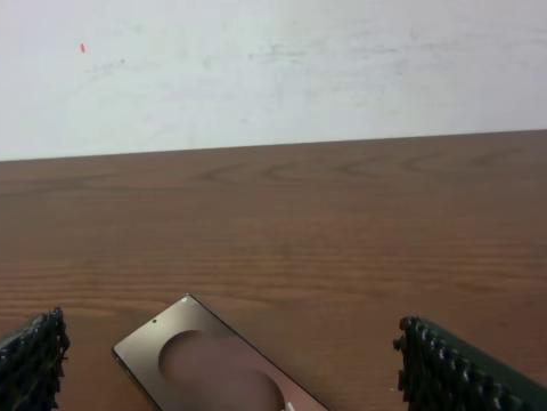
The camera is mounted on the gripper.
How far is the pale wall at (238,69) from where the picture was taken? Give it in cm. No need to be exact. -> 54 centimetres
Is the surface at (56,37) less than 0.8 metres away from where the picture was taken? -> Yes
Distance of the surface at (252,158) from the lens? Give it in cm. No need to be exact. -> 57 centimetres
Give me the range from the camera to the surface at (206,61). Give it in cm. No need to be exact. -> 53 centimetres
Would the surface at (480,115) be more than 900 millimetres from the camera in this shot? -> No
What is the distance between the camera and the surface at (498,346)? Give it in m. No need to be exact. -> 0.29 metres
